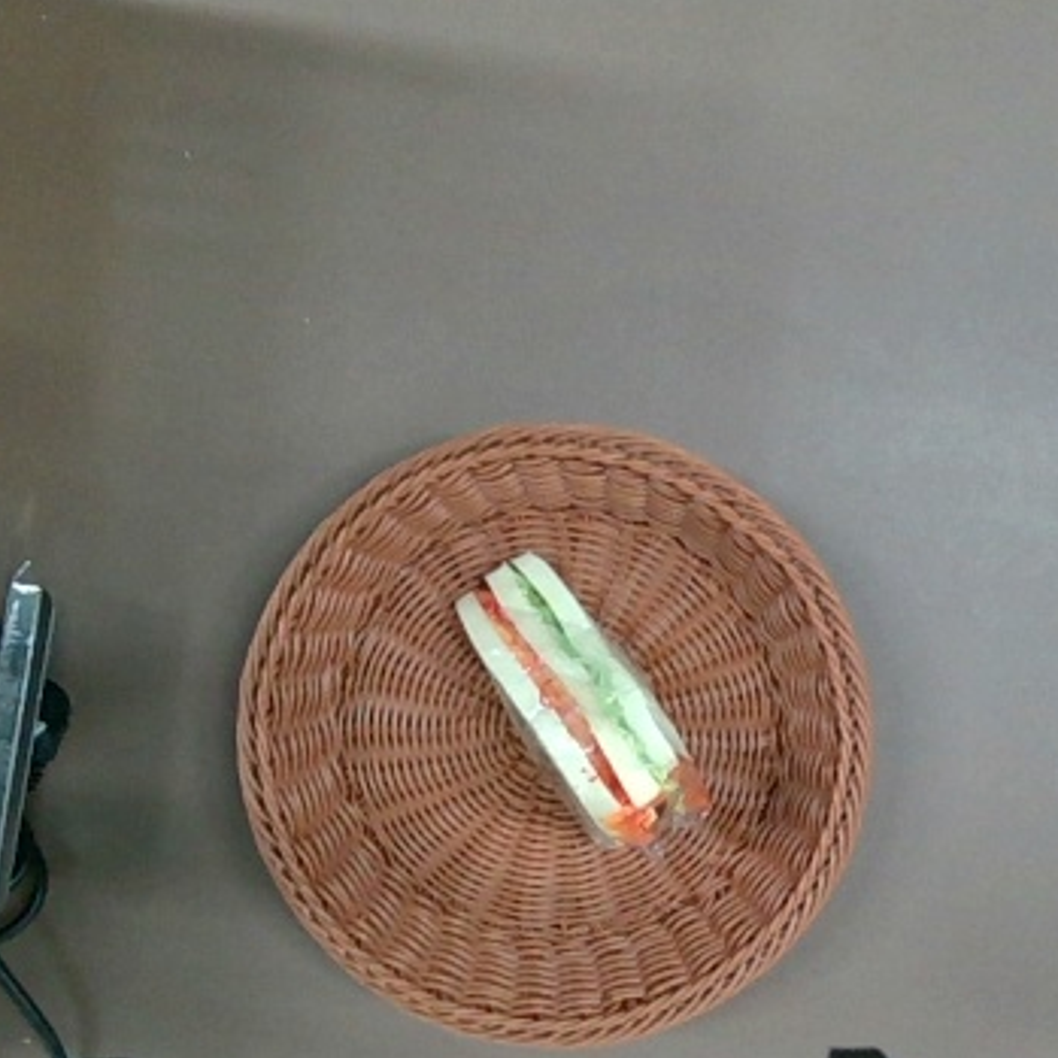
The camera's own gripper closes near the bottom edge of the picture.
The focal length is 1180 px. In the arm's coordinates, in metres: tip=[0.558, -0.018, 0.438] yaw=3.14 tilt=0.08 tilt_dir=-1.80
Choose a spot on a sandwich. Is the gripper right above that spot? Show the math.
Sandwich: pixel (574, 695)
Where the gripper would land: (598, 728)
Offset right in the image ≈ -0.010 m
Offset up in the image ≈ 0.012 m
Image right, in the arm's axes = (cos(yaw), sin(yaw)) = (cos(3.14), sin(3.14)) = (-1.000, 0.002)
Image up, in the arm's axes = (-sin(yaw), cos(yaw)) = (-0.002, -1.000)
Move = offset right · image right + offset up · image up = -0.010 · (-1.000, 0.002) + 0.012 · (-0.002, -1.000) = (0.010, -0.012) m
Goal = tip + move = (0.558, -0.018) + (0.010, -0.012) = (0.568, -0.030) m
Length of the move = √(0.010² + (-0.012)²) = 0.016 m
Lined up (within 0.02 m)? 0.016 < 0.02, so yes
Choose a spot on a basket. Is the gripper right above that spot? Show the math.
Basket: pixel (350, 904)
Where the gripper would land: (598, 728)
Offset right in the image ≈ -0.123 m
Offset up in the image ≈ -0.094 m
Image right, in the arm's axes = (cos(yaw), sin(yaw)) = (cos(3.14), sin(3.14)) = (-1.000, 0.002)
Image up, in the arm's axes = (-sin(yaw), cos(yaw)) = (-0.002, -1.000)
Move = offset right · image right + offset up · image up = -0.123 · (-1.000, 0.002) + (-0.094) · (-0.002, -1.000) = (0.123, 0.094) m
Goal = tip + move = (0.558, -0.018) + (0.123, 0.094) = (0.681, 0.076) m
Length of the move = √(0.123² + 0.094²) = 0.155 m
Lined up (within 0.02 m)? 0.155 ≥ 0.02, so no
